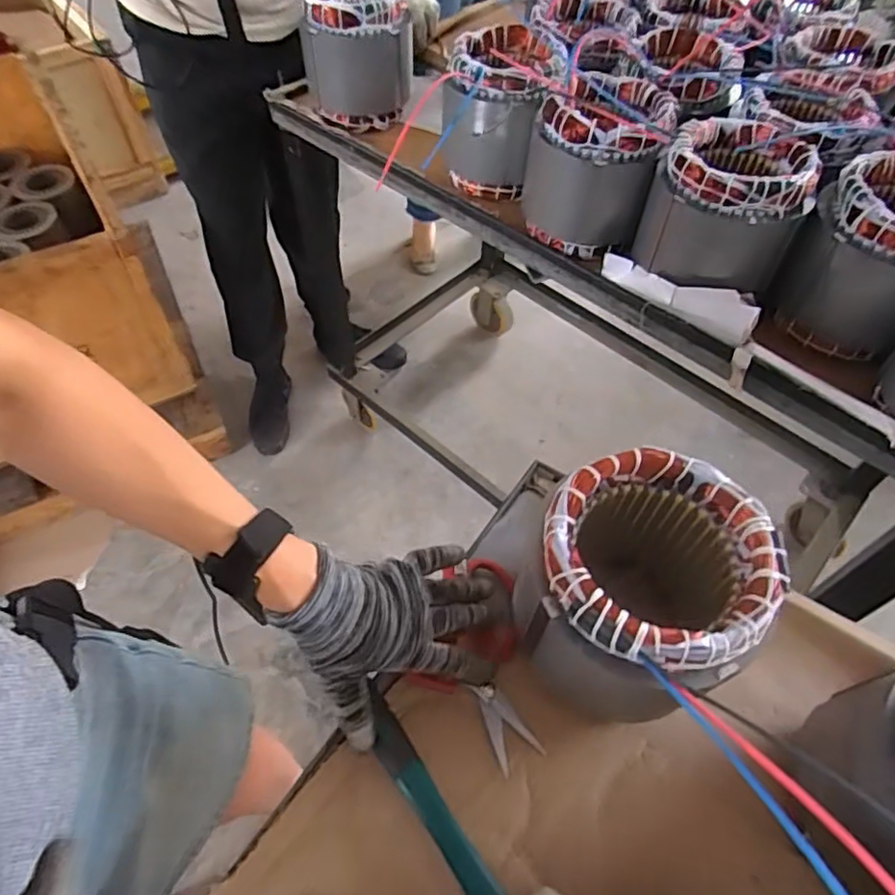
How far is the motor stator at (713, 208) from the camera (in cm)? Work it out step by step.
Edge pixels: (753, 120), (699, 287)
Physical size: about 19.0 cm
Size in the image = sqrt((753 - 699)^2 + (287 - 120)^2) = 176 px
Focal length: about 610 px
Depth = focal length * physical size / size in the image = 610 * 19.0 / 176 = 65.9 cm
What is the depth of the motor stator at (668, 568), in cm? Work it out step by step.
Edge pixels: (516, 591), (789, 590)
Physical size: about 19.2 cm
Size in the image = sqrt((789 - 516)^2 + (591 - 590)^2) = 273 px
Depth = focal length * physical size / size in the image = 610 * 19.2 / 273 = 42.9 cm
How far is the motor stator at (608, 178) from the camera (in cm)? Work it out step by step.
Edge pixels: (629, 78), (562, 253)
Physical size: about 22.5 cm
Size in the image = sqrt((629 - 562)^2 + (253 - 78)^2) = 187 px
Depth = focal length * physical size / size in the image = 610 * 22.5 / 187 = 73.4 cm
